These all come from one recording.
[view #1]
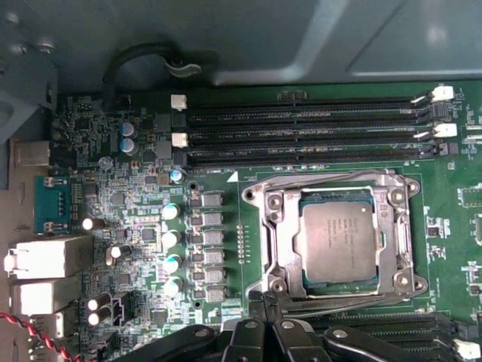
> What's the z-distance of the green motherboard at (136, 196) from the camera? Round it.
About 7 inches.
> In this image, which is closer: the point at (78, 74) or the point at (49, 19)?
The point at (49, 19).
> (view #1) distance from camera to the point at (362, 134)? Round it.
About 7 inches.
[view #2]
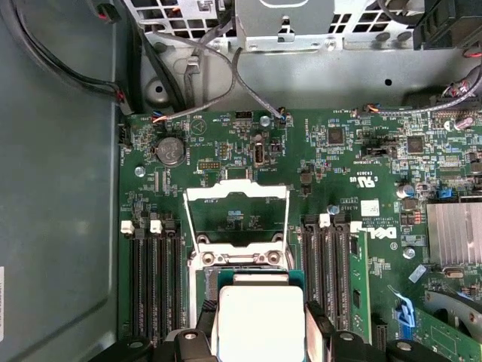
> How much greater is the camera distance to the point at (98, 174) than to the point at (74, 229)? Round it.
About 1 inch.
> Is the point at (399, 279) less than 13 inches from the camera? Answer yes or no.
Yes.
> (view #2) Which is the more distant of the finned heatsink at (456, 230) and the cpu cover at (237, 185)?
The finned heatsink.
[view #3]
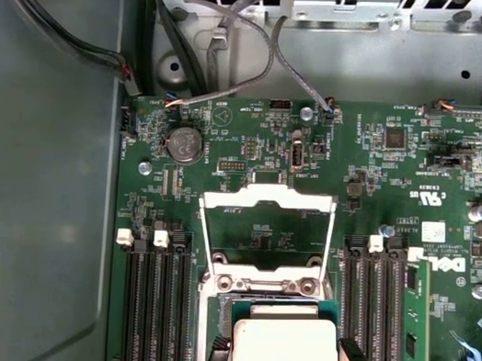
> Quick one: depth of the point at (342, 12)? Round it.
About 6 inches.
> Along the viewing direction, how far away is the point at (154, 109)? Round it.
About 9 inches.
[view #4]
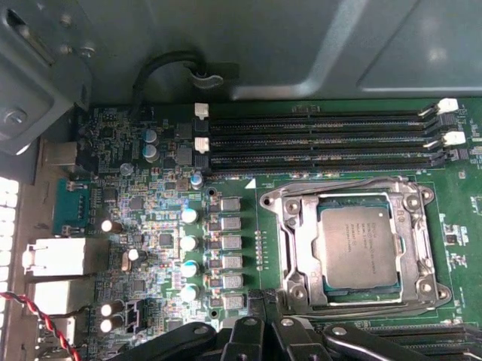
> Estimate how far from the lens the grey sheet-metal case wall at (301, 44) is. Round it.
About 6 inches.
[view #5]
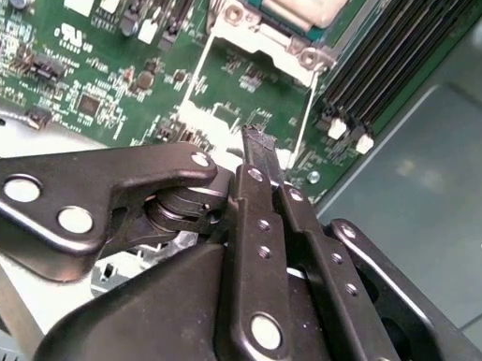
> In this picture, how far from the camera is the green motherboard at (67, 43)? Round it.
About 8 inches.
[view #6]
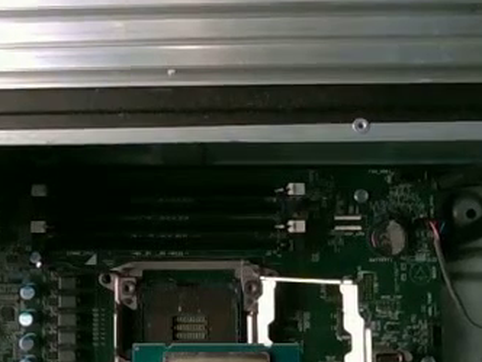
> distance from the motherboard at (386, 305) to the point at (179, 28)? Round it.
About 8 inches.
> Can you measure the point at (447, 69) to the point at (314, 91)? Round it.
About 8 inches.
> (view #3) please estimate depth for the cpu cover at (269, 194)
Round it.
About 6 inches.
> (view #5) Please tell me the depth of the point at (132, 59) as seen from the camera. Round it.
About 8 inches.
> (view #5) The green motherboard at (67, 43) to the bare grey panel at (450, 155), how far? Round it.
About 8 inches.
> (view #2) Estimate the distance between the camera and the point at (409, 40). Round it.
About 9 inches.
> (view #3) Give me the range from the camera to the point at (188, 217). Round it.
About 8 inches.
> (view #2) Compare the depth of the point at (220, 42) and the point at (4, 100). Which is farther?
The point at (220, 42).
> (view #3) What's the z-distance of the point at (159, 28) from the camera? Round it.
About 10 inches.
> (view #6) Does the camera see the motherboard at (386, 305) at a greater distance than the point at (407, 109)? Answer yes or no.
Yes.
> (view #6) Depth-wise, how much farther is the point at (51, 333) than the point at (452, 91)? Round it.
About 5 inches.
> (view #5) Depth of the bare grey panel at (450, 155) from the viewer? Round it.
About 7 inches.
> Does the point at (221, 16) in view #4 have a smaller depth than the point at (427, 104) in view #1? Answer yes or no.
Yes.
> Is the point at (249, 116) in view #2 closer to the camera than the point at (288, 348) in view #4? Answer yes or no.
No.
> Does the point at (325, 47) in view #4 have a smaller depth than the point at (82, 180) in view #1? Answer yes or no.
Yes.
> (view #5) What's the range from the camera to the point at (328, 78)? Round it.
About 8 inches.
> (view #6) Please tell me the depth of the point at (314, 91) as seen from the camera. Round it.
About 7 inches.
